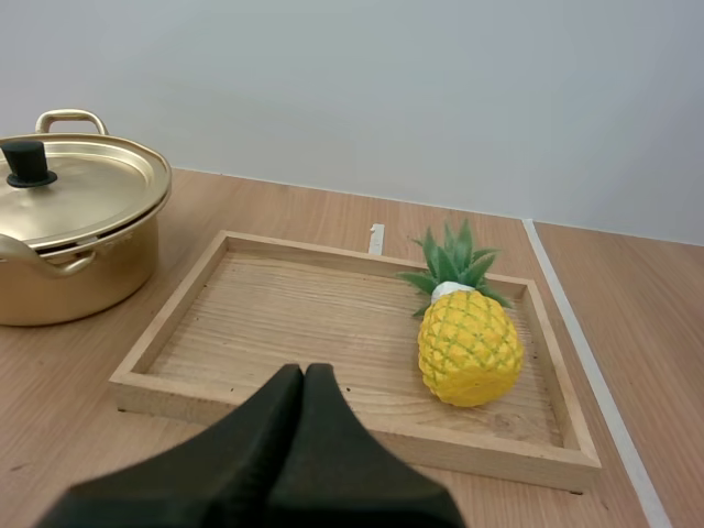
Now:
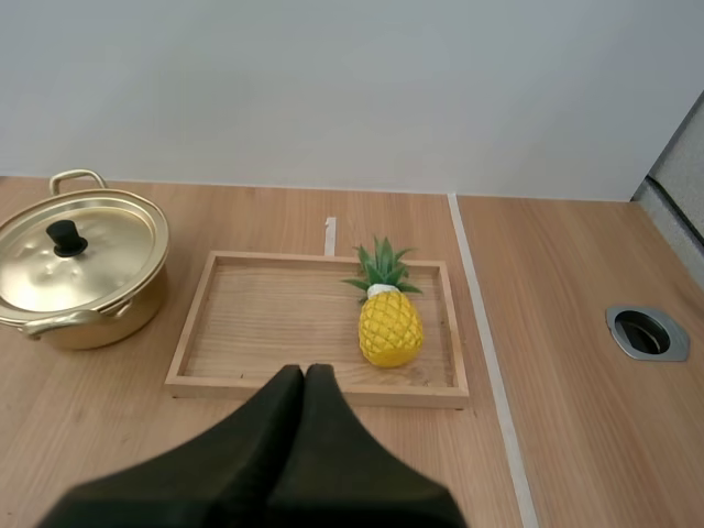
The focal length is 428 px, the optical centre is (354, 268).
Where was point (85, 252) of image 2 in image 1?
[48, 186]
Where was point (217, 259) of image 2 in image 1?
[227, 240]
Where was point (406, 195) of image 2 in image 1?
[471, 214]
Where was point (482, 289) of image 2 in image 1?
[583, 326]
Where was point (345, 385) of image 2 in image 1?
[391, 424]
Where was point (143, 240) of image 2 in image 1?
[132, 188]
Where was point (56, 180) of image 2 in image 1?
[48, 118]
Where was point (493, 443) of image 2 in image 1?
out of view
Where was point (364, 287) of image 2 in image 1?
[428, 288]
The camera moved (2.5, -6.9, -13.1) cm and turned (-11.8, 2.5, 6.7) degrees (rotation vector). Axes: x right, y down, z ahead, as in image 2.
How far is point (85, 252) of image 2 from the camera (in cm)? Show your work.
Same point in image 1: (48, 186)
Lens distortion: small
Corrected for the turn = (48, 186) rotated by (11.8, -2.5, -6.7) degrees = (-13, 127)
Disparity in y = 127 - 252 = -125 px
Pixels from centre = 127 - 268 = -141 px
Depth = (focal length * move down - pixels from centre * move ahead) / disparity = (428 * (-6.9) - (-141) * (-13.1)) / (-125) = (-2953.2 - 1847.1) / (-125) = -4800.3 / (-125) = 38.4 cm
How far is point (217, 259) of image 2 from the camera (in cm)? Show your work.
Same point in image 1: (227, 240)
Lens distortion: small
Corrected for the turn = (227, 240) rotated by (11.8, -2.5, -6.7) degrees = (194, 165)
Disparity in y = 165 - 259 = -94 px
Pixels from centre = 165 - 268 = -103 px
Depth = (focal length * move down - pixels from centre * move ahead) / disparity = (428 * (-6.9) - (-103) * (-13.1)) / (-94) = (-2953.2 - 1349.3) / (-94) = -4302.5 / (-94) = 45.8 cm
